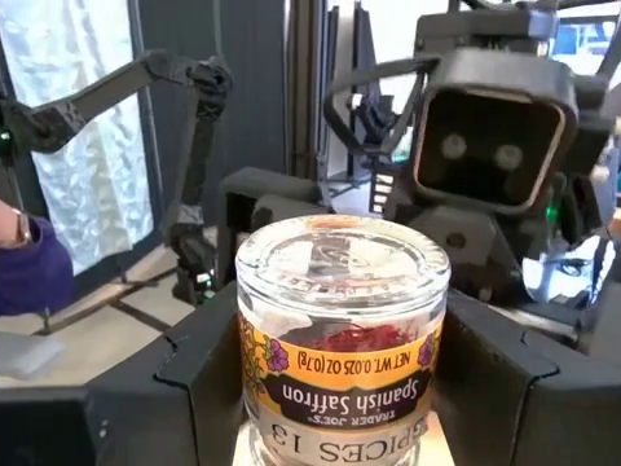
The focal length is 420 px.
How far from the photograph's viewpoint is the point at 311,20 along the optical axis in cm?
46.1

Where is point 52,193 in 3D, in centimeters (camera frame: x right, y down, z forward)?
(-128.4, -19.6, 203.3)

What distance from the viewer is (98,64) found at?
2.232 m

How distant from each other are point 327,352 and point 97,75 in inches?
102.52

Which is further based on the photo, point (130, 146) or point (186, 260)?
point (130, 146)

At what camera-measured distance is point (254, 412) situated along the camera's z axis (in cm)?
8.1

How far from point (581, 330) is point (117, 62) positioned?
2.723 m

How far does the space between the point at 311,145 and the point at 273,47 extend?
301.8 cm

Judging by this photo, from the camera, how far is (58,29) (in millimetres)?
1969

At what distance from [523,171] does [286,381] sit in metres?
0.113

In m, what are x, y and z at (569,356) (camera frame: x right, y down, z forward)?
(0.042, 0.020, 0.068)

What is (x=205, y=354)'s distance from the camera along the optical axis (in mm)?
68

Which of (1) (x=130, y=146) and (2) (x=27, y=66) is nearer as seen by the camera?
(2) (x=27, y=66)

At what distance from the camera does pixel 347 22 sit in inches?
140.12

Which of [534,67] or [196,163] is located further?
[196,163]

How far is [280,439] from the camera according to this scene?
7.5 cm

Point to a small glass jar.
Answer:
(339,322)

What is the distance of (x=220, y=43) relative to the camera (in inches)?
113.93
